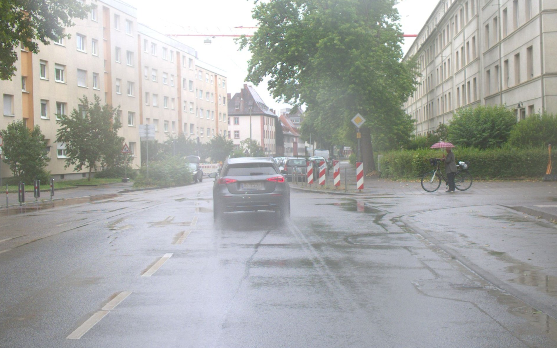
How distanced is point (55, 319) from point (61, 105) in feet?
211

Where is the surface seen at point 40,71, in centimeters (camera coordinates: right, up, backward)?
(-1621, 692, -6848)

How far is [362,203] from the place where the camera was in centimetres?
3735

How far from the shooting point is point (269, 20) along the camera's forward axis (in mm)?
63597

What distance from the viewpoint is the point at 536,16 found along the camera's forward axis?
172ft

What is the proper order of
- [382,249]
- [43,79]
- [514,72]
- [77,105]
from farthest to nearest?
[77,105] → [43,79] → [514,72] → [382,249]

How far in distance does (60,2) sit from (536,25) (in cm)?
2809

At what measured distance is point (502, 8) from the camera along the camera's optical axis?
6280 cm

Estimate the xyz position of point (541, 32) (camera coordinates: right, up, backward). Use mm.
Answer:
(13197, 7074, -50405)

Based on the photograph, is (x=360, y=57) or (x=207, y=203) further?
(x=360, y=57)

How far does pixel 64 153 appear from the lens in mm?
72436

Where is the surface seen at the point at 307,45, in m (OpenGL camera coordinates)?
(1.86, 8.05, -63.45)

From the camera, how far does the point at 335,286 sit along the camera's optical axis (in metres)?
37.3

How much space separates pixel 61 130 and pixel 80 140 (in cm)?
217

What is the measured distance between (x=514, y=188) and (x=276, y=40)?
3079cm

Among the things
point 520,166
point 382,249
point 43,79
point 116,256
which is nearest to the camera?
point 116,256

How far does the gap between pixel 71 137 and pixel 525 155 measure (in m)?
39.5

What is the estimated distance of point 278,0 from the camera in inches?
2532

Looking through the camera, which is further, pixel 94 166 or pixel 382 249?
pixel 94 166

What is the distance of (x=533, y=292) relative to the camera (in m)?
11.7

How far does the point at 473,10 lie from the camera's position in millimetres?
77816

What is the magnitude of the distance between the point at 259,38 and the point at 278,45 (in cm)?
168

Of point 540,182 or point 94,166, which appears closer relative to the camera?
point 540,182
